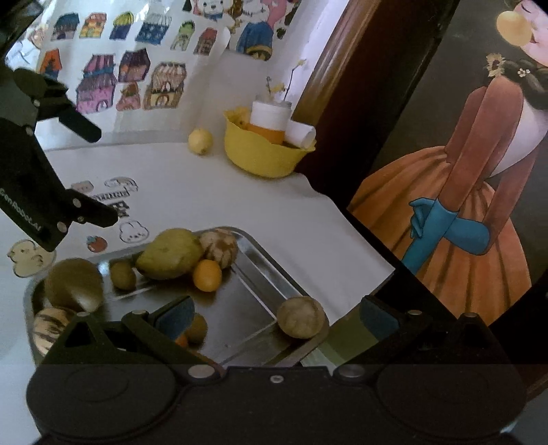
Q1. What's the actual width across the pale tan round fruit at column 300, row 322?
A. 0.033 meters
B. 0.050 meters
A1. B.

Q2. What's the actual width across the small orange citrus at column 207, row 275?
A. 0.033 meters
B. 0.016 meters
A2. A.

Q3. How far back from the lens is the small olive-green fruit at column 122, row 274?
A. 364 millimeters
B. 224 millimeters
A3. B.

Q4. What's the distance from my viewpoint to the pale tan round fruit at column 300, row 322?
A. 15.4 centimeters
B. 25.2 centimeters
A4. B.

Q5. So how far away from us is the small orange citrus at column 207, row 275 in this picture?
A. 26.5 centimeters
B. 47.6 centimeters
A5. A.

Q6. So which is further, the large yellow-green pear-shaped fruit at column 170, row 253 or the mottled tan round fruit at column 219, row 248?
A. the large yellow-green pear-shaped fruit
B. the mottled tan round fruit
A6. B.

